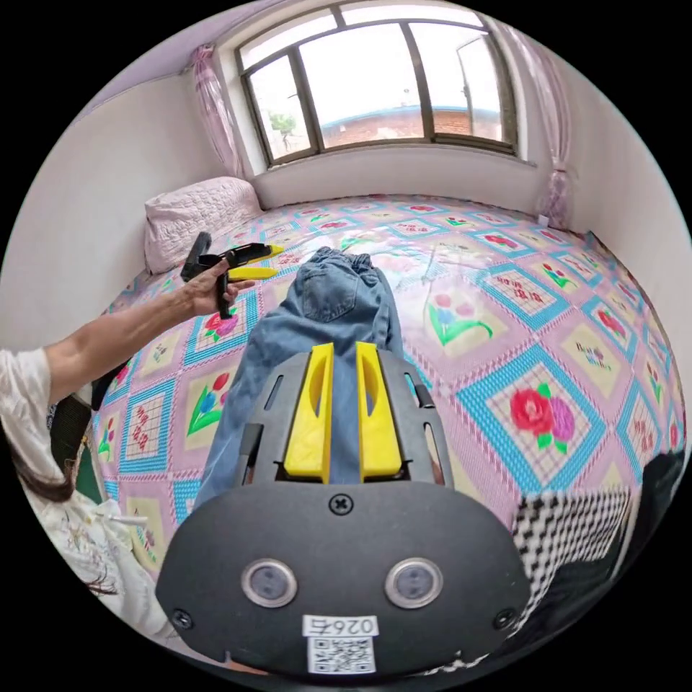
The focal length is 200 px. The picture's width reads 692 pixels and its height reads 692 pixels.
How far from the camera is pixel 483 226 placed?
26.69 inches

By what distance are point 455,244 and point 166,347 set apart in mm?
1009

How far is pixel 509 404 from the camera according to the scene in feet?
0.832

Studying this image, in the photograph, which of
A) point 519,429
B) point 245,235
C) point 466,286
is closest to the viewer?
point 519,429

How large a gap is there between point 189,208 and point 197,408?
1518 millimetres

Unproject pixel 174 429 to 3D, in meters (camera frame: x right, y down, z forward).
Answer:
(-0.361, 0.163, 0.314)

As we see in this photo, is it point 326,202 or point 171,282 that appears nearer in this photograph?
point 171,282

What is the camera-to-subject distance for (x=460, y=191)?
3.076 feet

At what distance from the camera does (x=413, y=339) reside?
362 mm

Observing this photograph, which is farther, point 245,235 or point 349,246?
point 245,235

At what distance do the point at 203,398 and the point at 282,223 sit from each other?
3.635 feet

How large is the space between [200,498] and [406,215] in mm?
1156

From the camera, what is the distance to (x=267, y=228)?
1.036 meters

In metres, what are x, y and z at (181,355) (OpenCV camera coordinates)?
(-0.458, 0.012, 0.453)

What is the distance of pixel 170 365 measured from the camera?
0.437 m

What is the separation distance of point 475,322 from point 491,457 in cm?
25.8

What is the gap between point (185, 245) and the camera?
105.2 cm

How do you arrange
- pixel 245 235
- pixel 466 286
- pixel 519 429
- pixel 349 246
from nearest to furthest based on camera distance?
pixel 519 429 < pixel 466 286 < pixel 349 246 < pixel 245 235

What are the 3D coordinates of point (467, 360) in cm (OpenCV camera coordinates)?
(20.8, 1.5, 31.7)

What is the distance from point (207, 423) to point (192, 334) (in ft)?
1.083

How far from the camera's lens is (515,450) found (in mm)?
210

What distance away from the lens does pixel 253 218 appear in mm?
1403

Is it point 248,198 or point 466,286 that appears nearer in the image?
point 466,286
